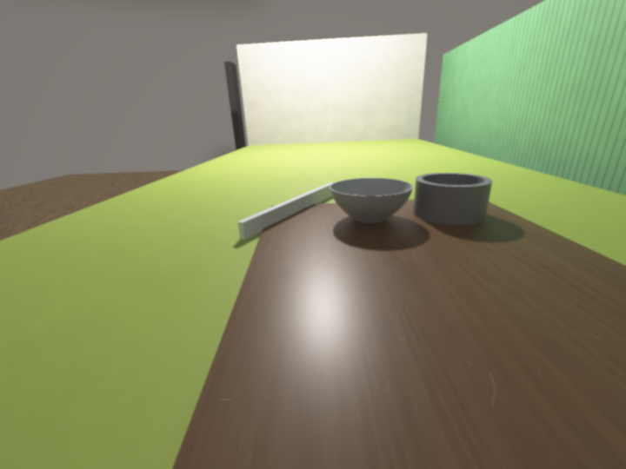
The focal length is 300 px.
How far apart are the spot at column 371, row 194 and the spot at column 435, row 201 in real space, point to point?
roughly 0.095 metres
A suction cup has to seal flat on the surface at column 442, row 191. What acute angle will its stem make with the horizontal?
roughly 0°
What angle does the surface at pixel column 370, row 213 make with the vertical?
roughly 39°
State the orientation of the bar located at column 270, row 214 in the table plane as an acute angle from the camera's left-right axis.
roughly 59°
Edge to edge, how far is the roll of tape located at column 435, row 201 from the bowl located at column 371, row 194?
roughly 0.010 metres
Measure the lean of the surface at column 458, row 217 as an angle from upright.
roughly 0°
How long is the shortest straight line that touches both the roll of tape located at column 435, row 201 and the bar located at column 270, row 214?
roughly 0.153 metres
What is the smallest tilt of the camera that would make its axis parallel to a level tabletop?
roughly 22°
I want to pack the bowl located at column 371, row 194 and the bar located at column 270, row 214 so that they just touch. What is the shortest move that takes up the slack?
roughly 0.059 metres
